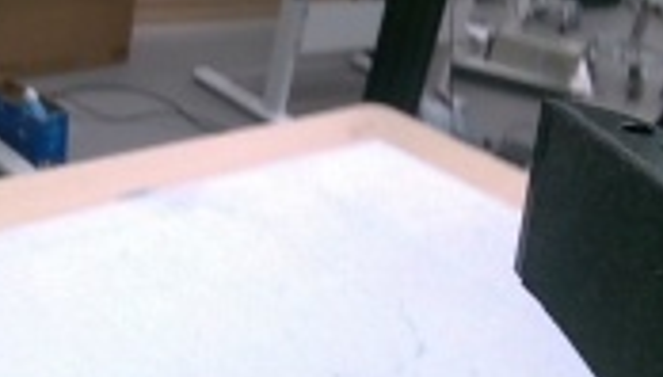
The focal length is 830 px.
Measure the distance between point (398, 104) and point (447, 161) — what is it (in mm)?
900

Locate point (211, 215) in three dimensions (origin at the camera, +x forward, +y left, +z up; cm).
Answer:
(53.7, 7.9, -1.7)

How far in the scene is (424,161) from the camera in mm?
706

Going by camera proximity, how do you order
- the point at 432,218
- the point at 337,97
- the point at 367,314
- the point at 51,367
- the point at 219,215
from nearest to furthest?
the point at 51,367
the point at 367,314
the point at 219,215
the point at 432,218
the point at 337,97

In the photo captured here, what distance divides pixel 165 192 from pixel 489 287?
21.4cm

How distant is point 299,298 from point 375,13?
1988 millimetres

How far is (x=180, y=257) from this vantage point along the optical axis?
0.48 m

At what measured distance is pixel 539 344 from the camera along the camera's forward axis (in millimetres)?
494

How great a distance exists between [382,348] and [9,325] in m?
0.19

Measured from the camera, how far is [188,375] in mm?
395

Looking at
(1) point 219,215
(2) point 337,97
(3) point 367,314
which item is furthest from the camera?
(2) point 337,97

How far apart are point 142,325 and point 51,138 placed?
5.046ft

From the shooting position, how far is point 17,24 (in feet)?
7.54

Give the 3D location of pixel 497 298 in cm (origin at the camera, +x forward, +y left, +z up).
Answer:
(52.8, -9.6, -6.6)

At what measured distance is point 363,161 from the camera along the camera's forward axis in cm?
67.3

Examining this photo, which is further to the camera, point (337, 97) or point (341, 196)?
point (337, 97)

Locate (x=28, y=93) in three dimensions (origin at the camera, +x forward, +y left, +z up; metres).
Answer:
(1.864, 0.716, 0.224)

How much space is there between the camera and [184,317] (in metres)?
0.43

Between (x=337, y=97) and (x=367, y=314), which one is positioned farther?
(x=337, y=97)

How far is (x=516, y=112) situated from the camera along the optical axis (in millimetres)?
2979

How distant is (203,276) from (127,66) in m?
2.33

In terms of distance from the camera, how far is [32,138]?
1.85 m
